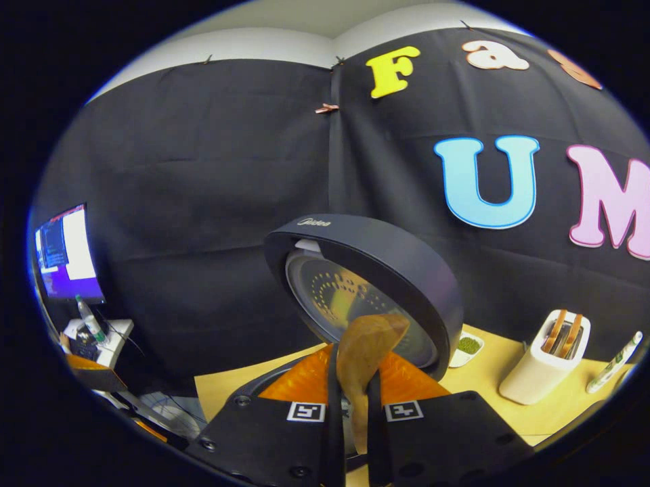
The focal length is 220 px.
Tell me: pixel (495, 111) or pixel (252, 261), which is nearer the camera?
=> Pixel (495, 111).
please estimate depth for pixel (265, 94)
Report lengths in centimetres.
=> Approx. 79.0 cm.
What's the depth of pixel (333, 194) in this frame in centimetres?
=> Approx. 96.8 cm.
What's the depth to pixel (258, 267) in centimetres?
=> Approx. 102.1 cm.
